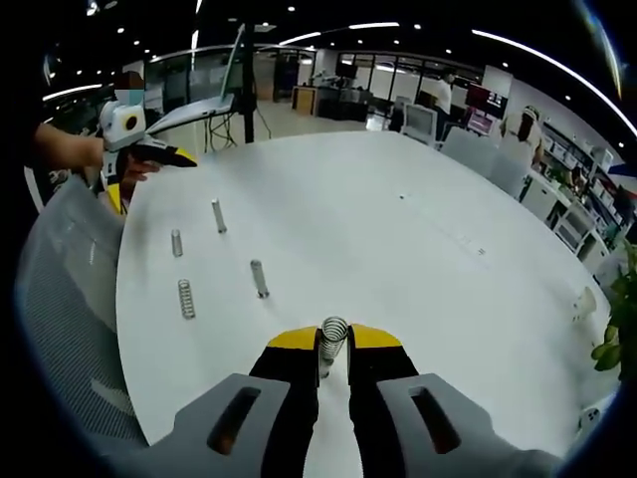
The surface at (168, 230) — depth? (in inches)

11.9

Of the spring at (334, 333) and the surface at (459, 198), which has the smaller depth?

spring at (334, 333)

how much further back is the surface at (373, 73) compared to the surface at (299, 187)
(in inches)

163.2

